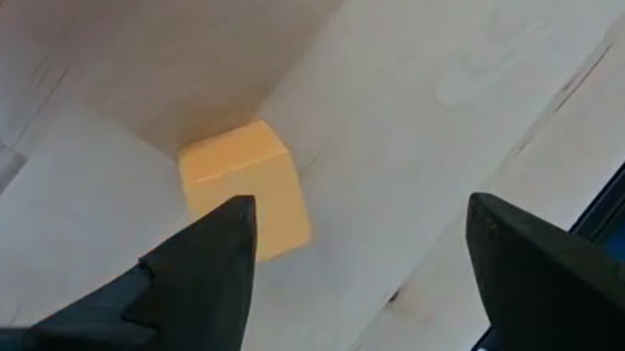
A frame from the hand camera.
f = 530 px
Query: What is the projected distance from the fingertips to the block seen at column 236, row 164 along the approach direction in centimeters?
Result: 2.6 centimeters
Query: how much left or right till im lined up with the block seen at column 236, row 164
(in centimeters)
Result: left by 3.2 centimeters
